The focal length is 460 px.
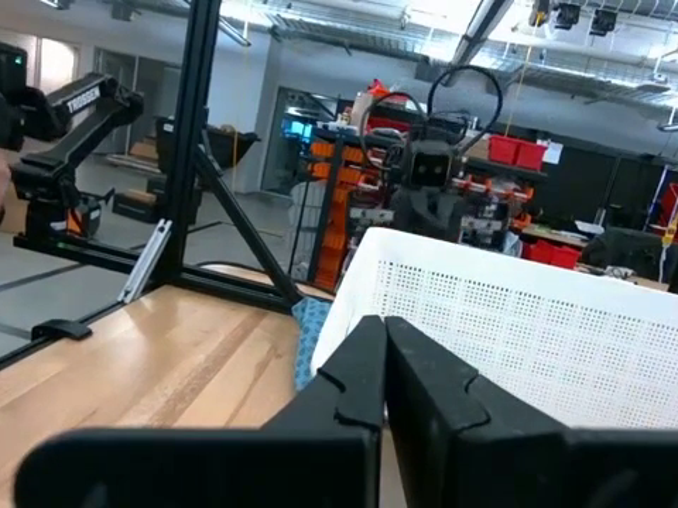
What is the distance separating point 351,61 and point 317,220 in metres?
2.828

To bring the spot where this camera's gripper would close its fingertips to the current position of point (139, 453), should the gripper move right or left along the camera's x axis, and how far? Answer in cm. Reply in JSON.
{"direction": "left", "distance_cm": 2.5}

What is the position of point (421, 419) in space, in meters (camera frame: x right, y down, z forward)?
(0.013, 0.026, 0.071)

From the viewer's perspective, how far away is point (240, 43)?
484.2 centimetres

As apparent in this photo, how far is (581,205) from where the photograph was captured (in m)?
3.560

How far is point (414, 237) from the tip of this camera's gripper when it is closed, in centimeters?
26.5

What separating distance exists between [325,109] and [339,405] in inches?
197.43

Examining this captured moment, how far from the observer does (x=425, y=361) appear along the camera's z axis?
78 mm

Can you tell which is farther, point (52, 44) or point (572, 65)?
point (52, 44)

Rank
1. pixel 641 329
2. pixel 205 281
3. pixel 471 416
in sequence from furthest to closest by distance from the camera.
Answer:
1. pixel 205 281
2. pixel 641 329
3. pixel 471 416

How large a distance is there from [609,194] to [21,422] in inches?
156.30

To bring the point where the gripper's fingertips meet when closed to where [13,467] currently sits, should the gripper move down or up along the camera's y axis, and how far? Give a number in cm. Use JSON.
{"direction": "down", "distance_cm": 14.0}

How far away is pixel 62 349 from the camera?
0.502 m

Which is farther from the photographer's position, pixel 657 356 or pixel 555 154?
pixel 555 154

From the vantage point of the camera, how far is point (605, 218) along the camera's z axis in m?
3.488

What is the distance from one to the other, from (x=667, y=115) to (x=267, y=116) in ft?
12.091

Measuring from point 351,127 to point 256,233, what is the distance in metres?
1.891

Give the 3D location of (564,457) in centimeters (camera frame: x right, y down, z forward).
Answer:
(1.7, 1.6, 3.5)

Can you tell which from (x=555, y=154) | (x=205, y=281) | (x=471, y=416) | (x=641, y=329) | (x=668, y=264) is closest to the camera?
(x=471, y=416)

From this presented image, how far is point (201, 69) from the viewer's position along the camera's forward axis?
68.7cm

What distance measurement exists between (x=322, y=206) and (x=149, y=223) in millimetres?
1866

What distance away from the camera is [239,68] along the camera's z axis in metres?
4.873

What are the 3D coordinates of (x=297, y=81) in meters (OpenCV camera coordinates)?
(-0.442, -1.824, 4.842)

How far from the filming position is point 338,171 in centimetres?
253.8

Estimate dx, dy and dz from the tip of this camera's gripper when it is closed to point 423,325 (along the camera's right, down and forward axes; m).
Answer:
(0.057, 0.038, 0.260)

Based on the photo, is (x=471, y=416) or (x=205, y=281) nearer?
(x=471, y=416)

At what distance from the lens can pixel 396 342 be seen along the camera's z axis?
0.088 meters
